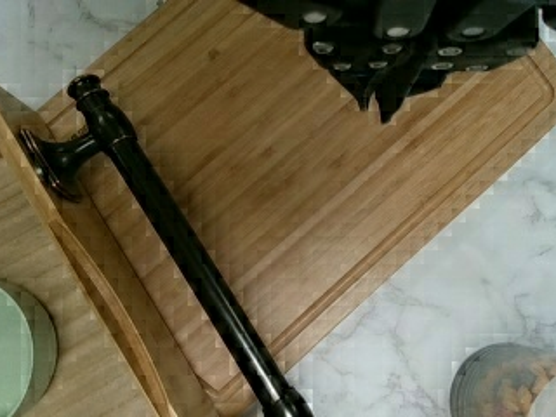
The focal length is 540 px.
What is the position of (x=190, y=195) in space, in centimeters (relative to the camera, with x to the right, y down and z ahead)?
(-7.3, -1.1, 44.3)

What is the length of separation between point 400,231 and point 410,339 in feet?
0.288

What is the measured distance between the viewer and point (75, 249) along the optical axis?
341 millimetres

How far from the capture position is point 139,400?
40.6cm

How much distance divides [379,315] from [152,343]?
0.188 meters

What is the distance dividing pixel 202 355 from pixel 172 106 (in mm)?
206

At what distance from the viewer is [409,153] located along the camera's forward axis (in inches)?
17.59

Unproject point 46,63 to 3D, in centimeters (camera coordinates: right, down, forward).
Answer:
(-20.1, -12.6, 46.2)

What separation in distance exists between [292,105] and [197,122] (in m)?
0.082

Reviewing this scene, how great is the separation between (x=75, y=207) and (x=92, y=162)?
0.075 m

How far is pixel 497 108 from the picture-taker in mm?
451

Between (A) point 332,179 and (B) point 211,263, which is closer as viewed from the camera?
(B) point 211,263

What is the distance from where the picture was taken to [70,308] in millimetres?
415

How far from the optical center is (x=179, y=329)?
42.5cm

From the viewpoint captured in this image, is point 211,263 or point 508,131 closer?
point 211,263

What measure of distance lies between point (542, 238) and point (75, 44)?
1.407 feet

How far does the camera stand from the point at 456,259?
44.6 cm

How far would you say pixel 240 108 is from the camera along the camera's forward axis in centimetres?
45.2

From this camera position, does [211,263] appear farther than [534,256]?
No

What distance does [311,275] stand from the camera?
0.434m

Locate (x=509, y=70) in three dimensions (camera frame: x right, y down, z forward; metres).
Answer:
(0.196, -0.117, 0.456)
